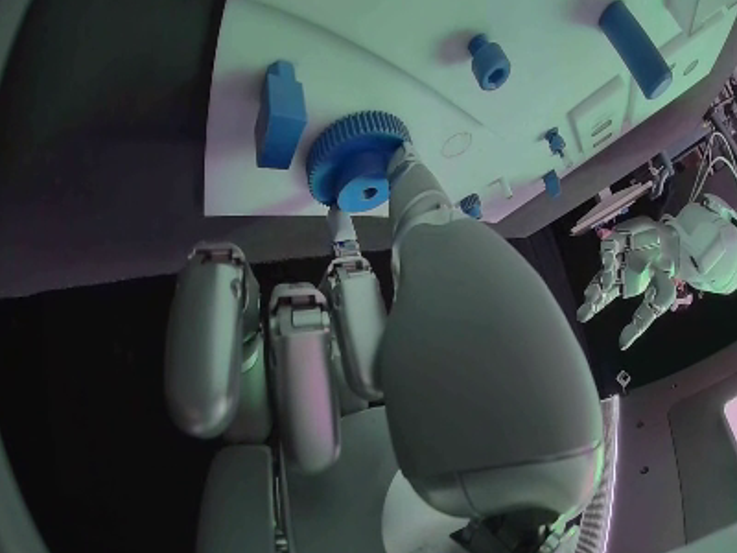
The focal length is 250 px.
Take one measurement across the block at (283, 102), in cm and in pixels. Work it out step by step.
True span: about 3.0 cm
Edge pixels: (273, 168), (290, 66)
Apparent span = sqrt((290 - 273)^2 + (168 - 66)^2) = 103 px
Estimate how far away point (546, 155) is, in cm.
23.1
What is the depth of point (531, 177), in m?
0.276
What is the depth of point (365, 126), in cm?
11.0
